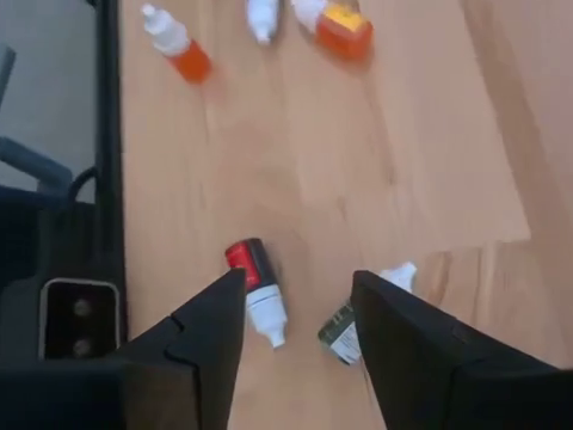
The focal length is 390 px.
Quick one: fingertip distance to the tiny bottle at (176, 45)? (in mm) The fingertips are 153 millimetres from the tiny bottle at (176, 45).
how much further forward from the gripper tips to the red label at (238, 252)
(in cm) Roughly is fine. 6 centimetres more.
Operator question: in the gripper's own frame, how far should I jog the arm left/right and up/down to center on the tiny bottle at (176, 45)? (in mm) To center the tiny bottle at (176, 45) on the tool axis, the gripper moves 60 millimetres left and 69 millimetres up.
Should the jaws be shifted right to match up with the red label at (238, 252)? no
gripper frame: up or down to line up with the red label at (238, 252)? In the gripper's frame, pointing straight at the red label at (238, 252) requires the gripper to move down.
